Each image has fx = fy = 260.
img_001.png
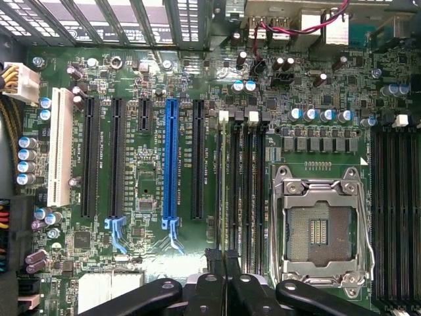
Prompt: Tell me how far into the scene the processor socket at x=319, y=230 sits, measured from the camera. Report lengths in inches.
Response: 8.0 inches

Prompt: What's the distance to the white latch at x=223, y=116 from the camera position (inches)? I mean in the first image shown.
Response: 7.4 inches

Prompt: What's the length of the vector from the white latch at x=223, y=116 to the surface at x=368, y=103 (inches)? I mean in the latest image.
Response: 4.9 inches

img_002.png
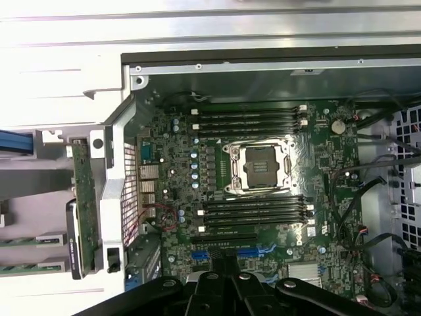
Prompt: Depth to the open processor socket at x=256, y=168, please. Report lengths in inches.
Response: 14.2 inches

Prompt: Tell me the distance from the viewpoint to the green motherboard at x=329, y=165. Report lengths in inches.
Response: 14.4 inches

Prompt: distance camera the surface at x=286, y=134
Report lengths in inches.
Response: 14.3 inches

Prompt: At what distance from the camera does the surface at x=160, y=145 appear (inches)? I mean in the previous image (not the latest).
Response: 8.0 inches

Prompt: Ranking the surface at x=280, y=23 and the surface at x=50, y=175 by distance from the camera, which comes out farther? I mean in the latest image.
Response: the surface at x=280, y=23

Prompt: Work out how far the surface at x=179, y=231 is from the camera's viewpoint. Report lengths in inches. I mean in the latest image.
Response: 14.1 inches

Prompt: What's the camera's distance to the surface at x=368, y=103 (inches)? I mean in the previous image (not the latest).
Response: 8.4 inches

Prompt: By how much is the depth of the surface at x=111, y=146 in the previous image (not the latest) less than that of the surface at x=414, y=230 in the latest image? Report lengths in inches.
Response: 5.8 inches

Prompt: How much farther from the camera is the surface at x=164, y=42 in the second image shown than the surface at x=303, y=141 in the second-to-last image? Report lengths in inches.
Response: 6.9 inches

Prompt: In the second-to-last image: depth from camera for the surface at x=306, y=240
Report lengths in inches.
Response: 8.0 inches

